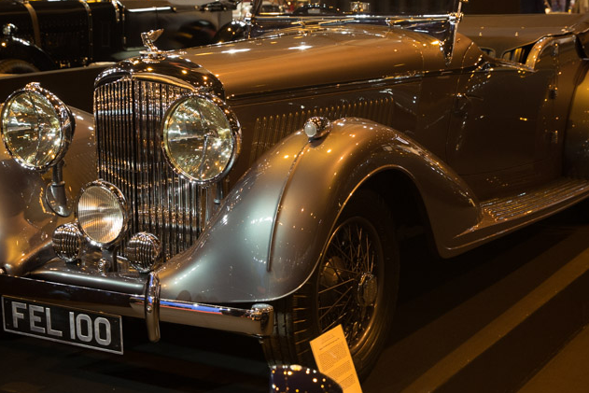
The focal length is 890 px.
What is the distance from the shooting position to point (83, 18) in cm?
824

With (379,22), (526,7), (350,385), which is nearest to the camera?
(350,385)

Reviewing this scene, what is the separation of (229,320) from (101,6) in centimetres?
664

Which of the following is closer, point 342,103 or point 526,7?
point 342,103

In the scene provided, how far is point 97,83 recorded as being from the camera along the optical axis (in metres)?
3.01

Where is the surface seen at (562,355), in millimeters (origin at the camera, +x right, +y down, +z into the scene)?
(1009, 598, 3469)

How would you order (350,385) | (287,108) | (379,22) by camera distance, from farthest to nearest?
(379,22) → (287,108) → (350,385)

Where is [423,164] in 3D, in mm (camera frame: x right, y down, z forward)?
(419, -105, 2936)

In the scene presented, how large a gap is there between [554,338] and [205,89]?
5.51ft

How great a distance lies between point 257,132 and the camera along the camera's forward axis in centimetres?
295

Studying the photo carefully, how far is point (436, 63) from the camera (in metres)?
3.59

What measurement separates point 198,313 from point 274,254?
26cm

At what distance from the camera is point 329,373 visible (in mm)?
2388

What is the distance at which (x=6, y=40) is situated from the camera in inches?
267

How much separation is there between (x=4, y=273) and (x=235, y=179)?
2.59 feet

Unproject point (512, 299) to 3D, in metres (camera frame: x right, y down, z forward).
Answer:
(0.81, 0.38, 3.40)

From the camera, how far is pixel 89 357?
2.97 metres

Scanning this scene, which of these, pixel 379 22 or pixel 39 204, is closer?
pixel 39 204

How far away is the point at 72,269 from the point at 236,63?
0.87 meters

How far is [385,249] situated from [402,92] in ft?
2.64

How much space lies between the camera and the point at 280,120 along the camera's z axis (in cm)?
302

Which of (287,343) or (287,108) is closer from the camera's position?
(287,343)

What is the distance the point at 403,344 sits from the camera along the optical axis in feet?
9.81
